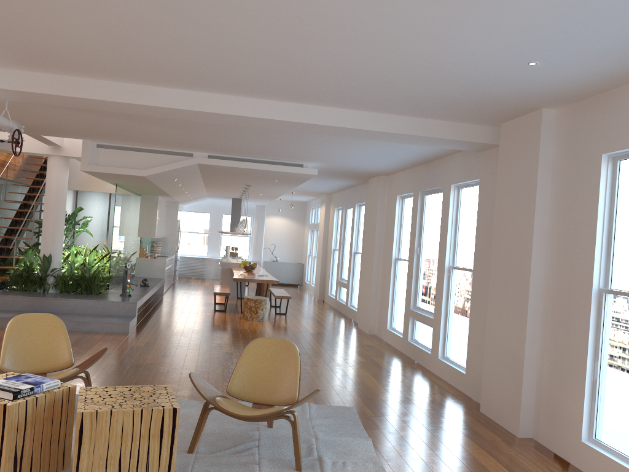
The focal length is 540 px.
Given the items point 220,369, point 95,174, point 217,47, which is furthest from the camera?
point 95,174

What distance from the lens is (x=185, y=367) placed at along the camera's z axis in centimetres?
613

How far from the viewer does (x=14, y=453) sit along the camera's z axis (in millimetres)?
3018

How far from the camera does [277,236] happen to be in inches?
695

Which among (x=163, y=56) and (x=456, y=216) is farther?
(x=456, y=216)

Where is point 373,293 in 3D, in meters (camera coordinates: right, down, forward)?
(1.01, 0.98, 9.27)

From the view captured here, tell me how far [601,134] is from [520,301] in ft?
5.00

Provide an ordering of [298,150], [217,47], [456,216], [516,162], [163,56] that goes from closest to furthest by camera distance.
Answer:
[217,47] → [163,56] → [516,162] → [456,216] → [298,150]

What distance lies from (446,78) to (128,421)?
3.14m

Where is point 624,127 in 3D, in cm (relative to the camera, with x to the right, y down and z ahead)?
(218, -76, 383)

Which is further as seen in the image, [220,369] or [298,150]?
[298,150]

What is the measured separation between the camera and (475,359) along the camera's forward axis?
18.8 feet

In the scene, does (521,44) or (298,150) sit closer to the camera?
(521,44)

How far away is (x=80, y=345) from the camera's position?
22.3 feet

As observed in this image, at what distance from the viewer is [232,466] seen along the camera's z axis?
361 cm

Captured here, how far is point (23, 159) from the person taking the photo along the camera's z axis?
1148 cm

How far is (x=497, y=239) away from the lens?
5.20 metres

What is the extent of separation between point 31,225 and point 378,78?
1107 cm

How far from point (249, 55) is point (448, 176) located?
12.0 ft

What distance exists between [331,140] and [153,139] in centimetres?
253

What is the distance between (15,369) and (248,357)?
187 cm

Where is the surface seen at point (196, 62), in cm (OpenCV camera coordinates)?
(-88, -130, 409)

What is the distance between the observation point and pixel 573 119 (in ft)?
14.4
